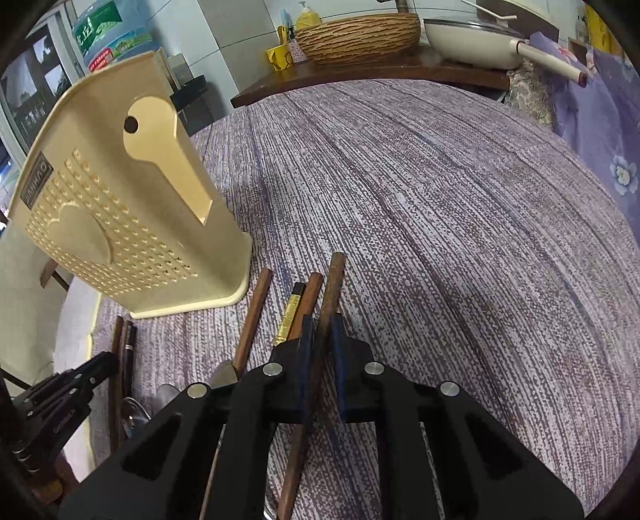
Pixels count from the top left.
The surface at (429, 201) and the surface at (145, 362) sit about 249 mm from each other.
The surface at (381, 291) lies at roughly 135 mm from the camera.
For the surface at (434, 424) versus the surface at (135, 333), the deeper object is the surface at (135, 333).
